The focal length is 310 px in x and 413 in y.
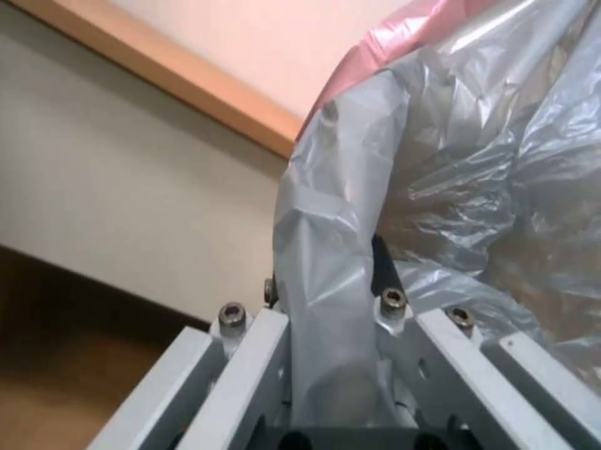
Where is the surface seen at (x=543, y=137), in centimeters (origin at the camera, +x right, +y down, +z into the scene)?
(12.4, -3.4, 15.5)

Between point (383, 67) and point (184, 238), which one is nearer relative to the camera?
point (383, 67)

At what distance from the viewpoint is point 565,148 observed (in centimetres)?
15.1

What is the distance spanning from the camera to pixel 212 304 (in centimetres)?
28.5

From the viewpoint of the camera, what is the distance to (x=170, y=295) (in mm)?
282

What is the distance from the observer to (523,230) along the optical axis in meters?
0.166

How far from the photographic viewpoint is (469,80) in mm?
137

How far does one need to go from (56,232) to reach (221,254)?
0.444 feet

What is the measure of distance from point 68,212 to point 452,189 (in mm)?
285

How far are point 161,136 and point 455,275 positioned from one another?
22.2 centimetres

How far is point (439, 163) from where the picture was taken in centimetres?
15.2

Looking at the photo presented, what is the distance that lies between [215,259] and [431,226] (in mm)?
186

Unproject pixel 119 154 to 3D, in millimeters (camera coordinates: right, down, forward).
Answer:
(-145, -43, 244)

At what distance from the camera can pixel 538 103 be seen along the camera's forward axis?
0.152 m

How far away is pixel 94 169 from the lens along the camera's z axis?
24.3cm

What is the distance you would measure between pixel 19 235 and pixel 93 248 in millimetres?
57

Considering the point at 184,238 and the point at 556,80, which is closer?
the point at 556,80

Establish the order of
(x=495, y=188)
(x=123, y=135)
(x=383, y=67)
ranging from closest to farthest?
(x=383, y=67), (x=495, y=188), (x=123, y=135)

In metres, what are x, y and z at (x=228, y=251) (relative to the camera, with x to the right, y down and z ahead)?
(-0.065, 0.018, 0.276)

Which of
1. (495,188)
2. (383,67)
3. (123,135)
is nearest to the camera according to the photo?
(383,67)

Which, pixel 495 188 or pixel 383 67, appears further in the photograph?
pixel 495 188

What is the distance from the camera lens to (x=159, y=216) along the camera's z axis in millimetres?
258

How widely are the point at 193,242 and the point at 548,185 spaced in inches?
9.87
